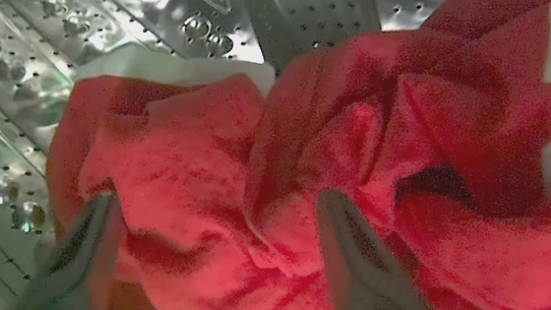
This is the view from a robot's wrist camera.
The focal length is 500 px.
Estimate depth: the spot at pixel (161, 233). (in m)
The depth is 0.12 metres.
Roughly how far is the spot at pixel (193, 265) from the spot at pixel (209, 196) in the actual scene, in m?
Just about 0.02 metres.
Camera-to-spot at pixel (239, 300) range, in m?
Roughly 0.12 metres from the viewpoint.
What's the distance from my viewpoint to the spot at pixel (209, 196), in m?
Its depth is about 0.12 metres.
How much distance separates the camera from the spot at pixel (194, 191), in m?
Maybe 0.12 metres.
